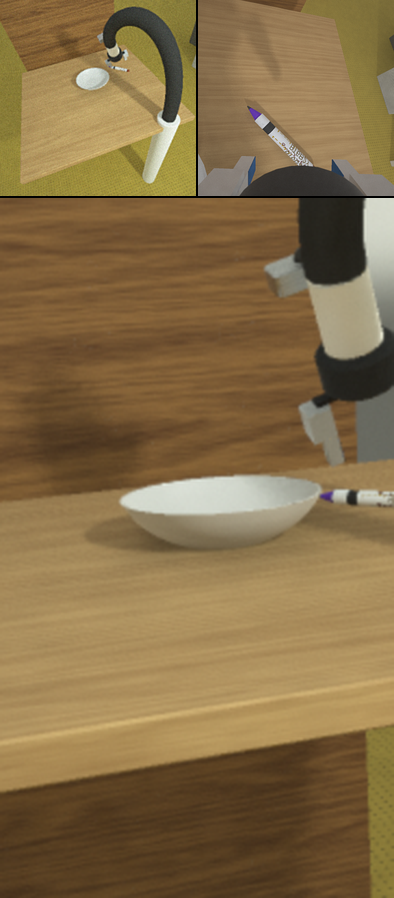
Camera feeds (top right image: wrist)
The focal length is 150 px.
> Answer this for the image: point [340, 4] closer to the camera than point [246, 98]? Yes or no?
No.
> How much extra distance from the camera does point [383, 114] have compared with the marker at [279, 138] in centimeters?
120.6
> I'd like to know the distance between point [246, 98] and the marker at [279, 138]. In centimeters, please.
7.7
